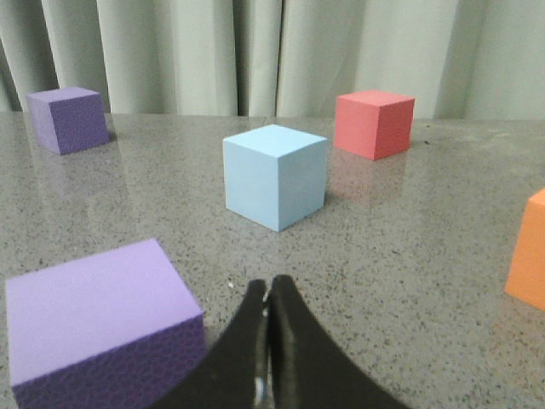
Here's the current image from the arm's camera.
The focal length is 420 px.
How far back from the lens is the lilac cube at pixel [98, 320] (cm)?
Roughly 14.8 cm.
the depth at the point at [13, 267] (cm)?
28.2 cm, roughly.
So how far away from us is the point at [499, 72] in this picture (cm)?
The point at [499, 72] sits about 59.8 cm away.
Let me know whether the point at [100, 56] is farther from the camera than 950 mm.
nope
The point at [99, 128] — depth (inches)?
19.7 in.
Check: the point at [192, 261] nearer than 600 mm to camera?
yep
